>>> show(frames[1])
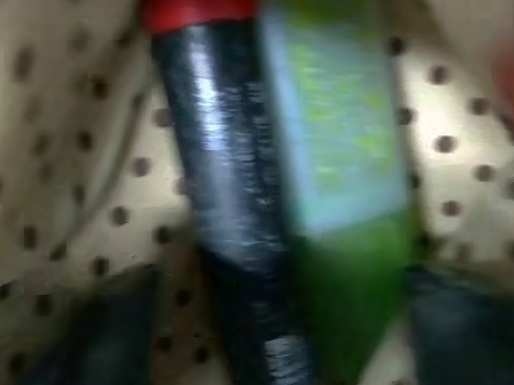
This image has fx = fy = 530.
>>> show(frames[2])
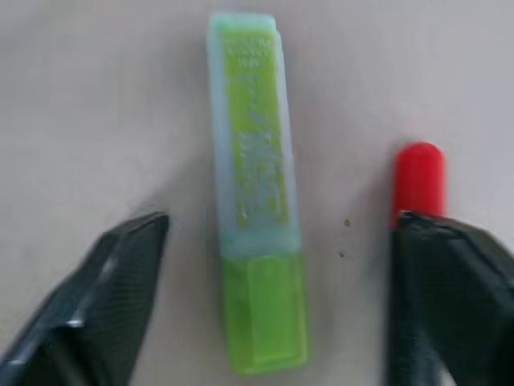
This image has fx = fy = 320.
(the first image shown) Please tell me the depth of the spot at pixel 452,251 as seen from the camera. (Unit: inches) approx. 4 inches
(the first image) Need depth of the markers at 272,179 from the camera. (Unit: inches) approx. 4 inches
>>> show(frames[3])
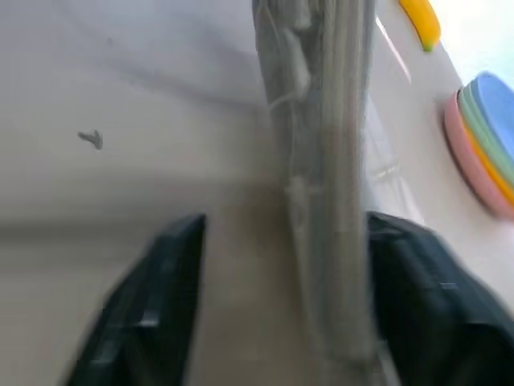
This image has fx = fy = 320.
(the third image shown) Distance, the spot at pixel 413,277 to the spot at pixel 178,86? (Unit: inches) approx. 5 inches
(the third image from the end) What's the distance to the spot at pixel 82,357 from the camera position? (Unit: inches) approx. 3 inches
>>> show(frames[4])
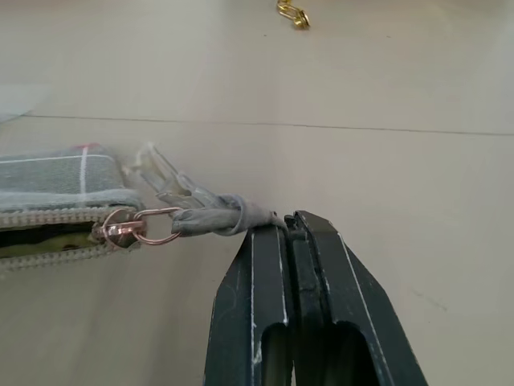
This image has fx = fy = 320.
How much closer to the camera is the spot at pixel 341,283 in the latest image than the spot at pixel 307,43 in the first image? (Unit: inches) 1 inch
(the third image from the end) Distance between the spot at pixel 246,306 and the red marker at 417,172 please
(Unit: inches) approx. 3 inches
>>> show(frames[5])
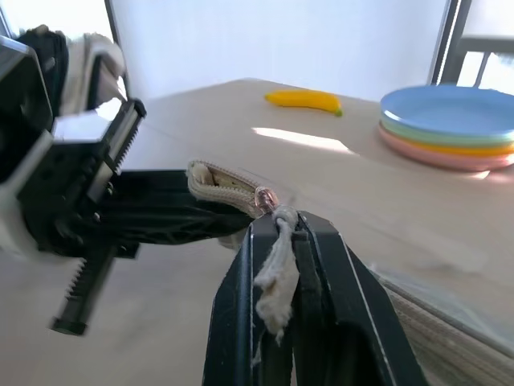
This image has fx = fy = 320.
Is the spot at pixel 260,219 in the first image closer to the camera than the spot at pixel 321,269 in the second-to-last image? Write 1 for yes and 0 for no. 0
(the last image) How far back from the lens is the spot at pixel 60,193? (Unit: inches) approx. 5 inches
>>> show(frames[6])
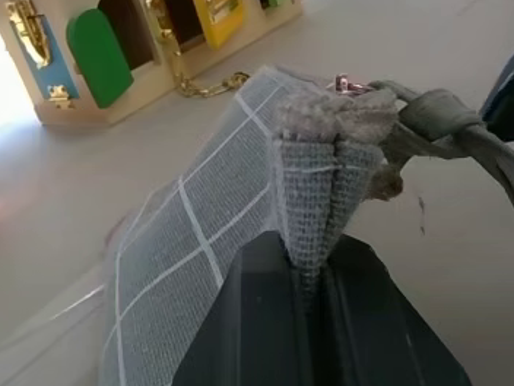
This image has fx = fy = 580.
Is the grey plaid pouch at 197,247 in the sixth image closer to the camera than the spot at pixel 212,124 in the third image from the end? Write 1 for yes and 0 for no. 1
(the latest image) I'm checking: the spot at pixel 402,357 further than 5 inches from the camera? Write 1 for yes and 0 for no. 0
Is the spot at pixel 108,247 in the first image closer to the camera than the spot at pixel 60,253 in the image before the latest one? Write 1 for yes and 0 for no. 1
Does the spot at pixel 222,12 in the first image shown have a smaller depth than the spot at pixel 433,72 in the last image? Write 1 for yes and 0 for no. 1
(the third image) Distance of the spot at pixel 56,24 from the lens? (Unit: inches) approx. 5 inches
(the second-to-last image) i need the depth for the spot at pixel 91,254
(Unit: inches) approx. 5 inches
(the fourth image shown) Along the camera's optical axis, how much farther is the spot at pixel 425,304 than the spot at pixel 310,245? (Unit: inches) approx. 2 inches
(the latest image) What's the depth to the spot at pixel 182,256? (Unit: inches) approx. 6 inches
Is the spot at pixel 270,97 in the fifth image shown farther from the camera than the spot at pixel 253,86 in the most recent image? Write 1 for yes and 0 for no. 1
